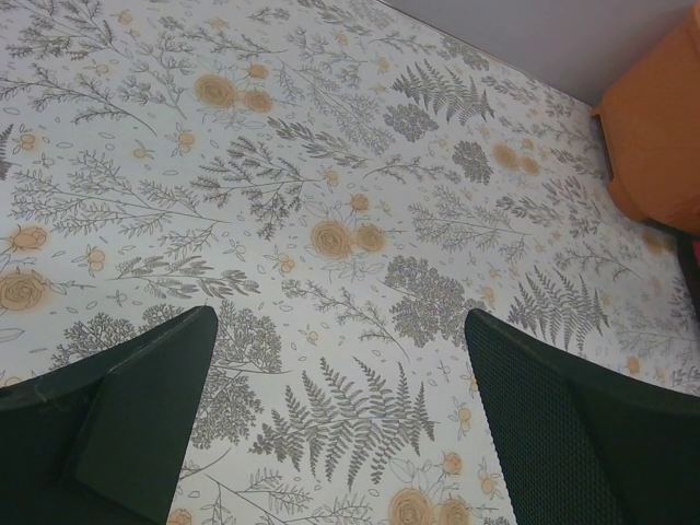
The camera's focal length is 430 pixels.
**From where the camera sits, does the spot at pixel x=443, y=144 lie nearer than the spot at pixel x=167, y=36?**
no

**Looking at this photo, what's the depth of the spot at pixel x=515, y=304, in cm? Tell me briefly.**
It's about 45.6 centimetres away.

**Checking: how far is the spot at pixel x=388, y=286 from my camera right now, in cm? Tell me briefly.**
It's 40.2 centimetres away.

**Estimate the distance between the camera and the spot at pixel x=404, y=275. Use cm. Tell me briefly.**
It's about 41.3 centimetres away.

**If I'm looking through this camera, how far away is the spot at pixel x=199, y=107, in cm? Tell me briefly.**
The spot at pixel x=199, y=107 sits about 39.4 centimetres away.

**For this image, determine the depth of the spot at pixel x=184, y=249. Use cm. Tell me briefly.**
Roughly 33.9 centimetres from the viewpoint.

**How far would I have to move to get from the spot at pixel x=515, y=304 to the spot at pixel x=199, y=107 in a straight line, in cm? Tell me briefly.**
About 37.3 centimetres apart.

